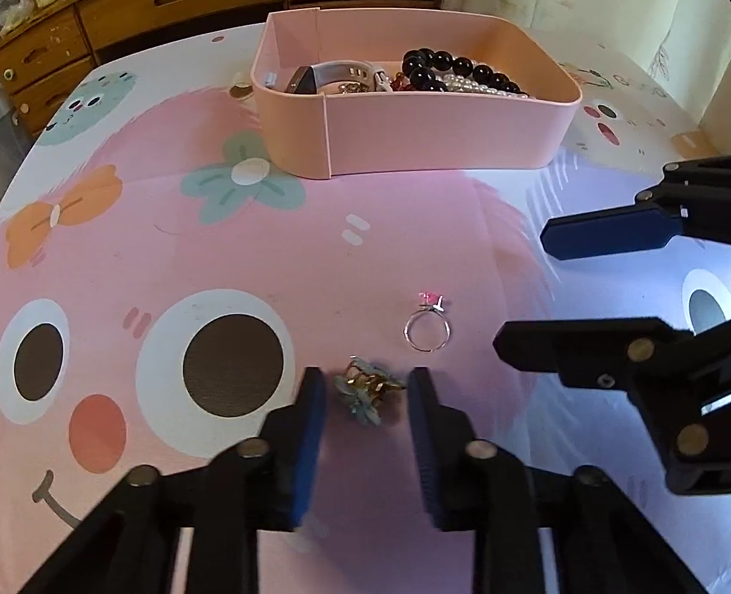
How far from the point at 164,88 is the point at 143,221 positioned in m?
0.152

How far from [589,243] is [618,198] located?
0.088 meters

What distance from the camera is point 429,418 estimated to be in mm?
94

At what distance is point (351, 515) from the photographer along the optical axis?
0.109m

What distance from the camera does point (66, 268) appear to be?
154 millimetres

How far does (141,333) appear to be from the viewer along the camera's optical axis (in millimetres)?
138

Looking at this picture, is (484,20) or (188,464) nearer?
(188,464)

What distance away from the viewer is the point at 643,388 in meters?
0.068

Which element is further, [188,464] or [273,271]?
[273,271]

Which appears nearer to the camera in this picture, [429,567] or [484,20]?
[429,567]

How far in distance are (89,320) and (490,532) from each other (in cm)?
17.8

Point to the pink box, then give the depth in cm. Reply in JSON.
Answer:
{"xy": [421, 130], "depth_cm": 15.8}

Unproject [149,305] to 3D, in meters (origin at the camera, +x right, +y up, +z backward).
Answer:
(-0.096, -0.004, -0.145)

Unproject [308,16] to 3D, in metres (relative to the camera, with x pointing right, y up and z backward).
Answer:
(-0.038, 0.191, -0.198)

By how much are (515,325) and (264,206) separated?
125 mm

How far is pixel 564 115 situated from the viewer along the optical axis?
0.152 meters

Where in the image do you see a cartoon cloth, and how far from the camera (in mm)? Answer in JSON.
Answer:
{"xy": [217, 251], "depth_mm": 158}

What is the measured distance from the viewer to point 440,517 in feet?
0.229

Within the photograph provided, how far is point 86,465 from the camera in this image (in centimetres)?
11.0
